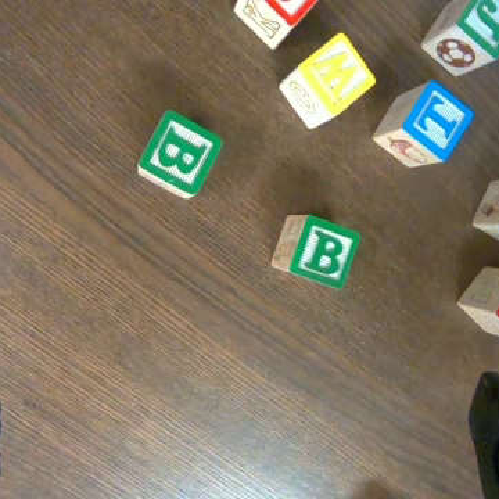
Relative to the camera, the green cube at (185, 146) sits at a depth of 20.7 cm.
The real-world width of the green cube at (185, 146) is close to 2.9 cm.
